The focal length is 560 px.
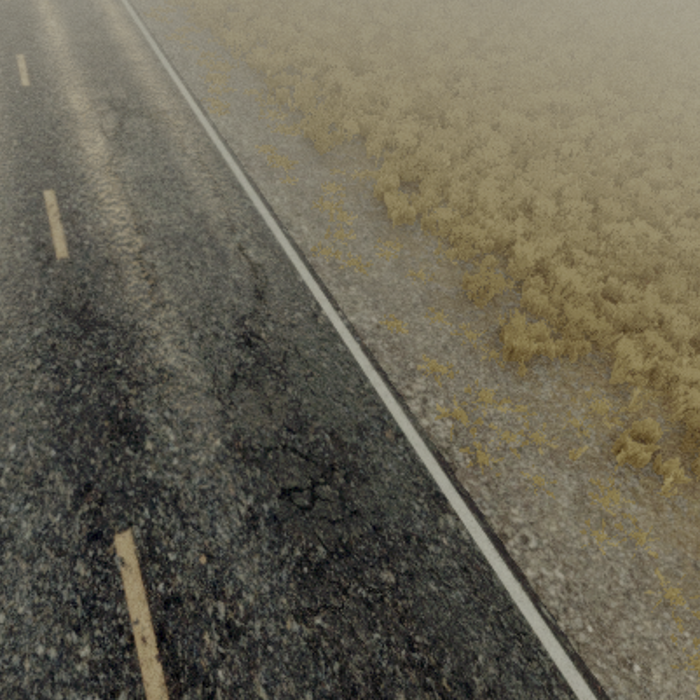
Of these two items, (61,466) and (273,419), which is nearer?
(61,466)

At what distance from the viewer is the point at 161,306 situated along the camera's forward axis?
27.2 feet

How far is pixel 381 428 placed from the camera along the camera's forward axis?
23.7 feet

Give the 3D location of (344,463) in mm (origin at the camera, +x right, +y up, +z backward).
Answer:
(-84, -1384, -6735)

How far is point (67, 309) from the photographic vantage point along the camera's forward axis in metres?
8.00

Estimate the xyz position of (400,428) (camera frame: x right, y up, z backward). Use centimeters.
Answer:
(63, -103, -728)

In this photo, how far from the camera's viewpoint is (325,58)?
674 inches

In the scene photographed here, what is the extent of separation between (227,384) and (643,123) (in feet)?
44.4

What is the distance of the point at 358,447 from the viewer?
273 inches

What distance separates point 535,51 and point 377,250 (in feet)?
41.2

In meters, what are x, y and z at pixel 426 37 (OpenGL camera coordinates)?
(2.49, 10.43, -19.21)

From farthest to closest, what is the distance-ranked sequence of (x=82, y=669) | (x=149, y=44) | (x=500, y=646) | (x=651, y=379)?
(x=149, y=44) → (x=651, y=379) → (x=500, y=646) → (x=82, y=669)

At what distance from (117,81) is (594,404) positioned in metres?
13.5

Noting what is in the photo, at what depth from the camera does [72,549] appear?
5544mm

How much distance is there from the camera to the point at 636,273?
10.4 m

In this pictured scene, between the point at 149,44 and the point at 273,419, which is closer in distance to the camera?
the point at 273,419

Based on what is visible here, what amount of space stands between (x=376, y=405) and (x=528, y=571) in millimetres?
2658

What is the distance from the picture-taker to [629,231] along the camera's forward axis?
1098cm

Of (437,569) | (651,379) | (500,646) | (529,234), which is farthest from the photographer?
(529,234)

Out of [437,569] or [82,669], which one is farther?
[437,569]

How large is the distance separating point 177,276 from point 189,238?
111 cm

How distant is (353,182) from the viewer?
12024mm

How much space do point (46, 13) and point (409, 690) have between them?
68.5 feet
